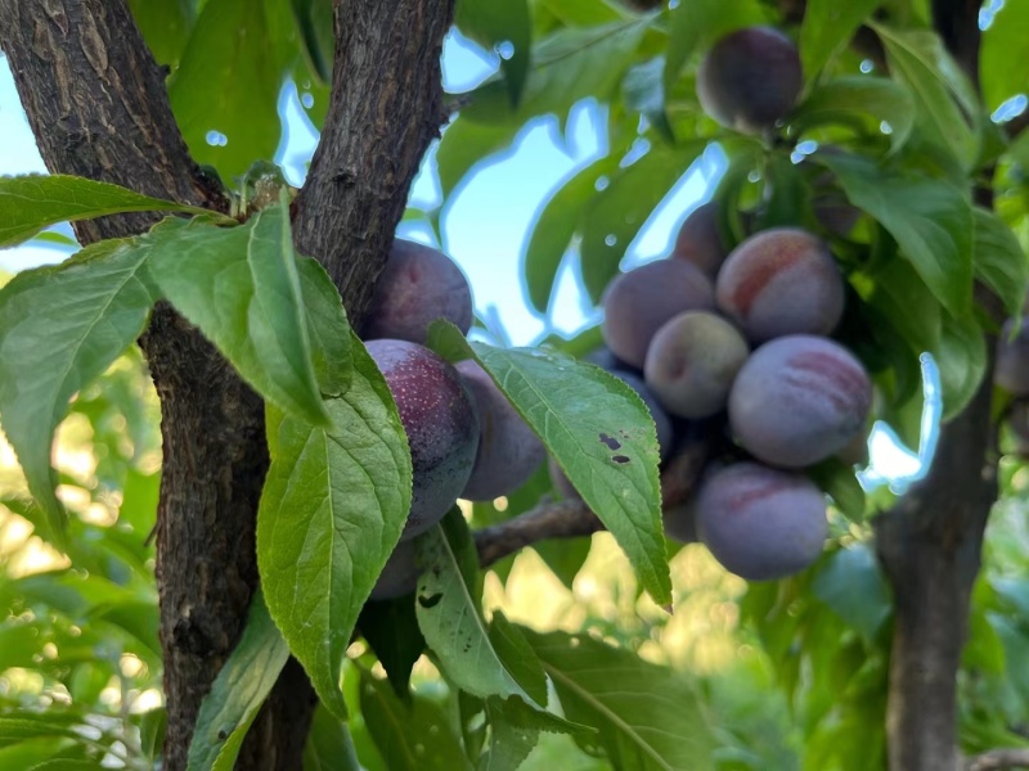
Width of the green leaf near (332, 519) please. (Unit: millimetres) 30 mm.
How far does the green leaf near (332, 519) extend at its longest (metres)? 0.077 m.
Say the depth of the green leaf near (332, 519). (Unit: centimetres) 30.8 cm.
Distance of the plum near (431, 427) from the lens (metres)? 0.356 m.
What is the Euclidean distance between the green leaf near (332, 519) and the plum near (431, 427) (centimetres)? 5.4 cm.
